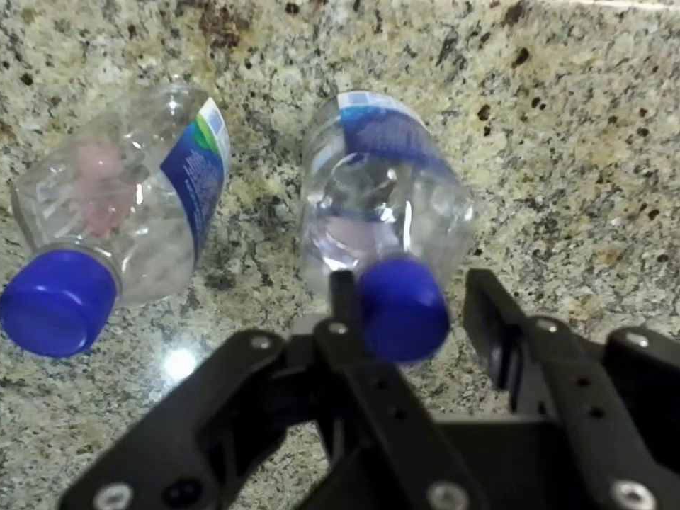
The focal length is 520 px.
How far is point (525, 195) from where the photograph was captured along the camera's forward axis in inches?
13.49

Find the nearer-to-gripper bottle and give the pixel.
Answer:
[376, 192]

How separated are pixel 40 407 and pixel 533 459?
43.7 cm

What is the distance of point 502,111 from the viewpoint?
0.313 metres

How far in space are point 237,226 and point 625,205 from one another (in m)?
0.257

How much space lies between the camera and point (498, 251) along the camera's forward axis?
0.363 meters

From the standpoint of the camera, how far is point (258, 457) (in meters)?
0.116

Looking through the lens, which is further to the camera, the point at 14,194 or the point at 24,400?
the point at 24,400

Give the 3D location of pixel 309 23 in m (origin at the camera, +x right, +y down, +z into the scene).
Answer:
(-0.016, -0.126, 0.282)

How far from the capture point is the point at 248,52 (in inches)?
11.32

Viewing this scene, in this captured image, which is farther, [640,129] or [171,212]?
[640,129]

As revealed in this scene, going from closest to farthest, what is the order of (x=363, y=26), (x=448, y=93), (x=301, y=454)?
(x=363, y=26) → (x=448, y=93) → (x=301, y=454)

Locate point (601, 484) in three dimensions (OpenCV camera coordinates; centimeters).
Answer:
(3.6, 3.1, 7.3)

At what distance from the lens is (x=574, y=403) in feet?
0.307

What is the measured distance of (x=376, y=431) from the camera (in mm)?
84

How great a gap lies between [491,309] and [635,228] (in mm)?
263

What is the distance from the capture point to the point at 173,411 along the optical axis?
0.094 metres

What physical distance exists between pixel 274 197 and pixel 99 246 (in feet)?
0.552
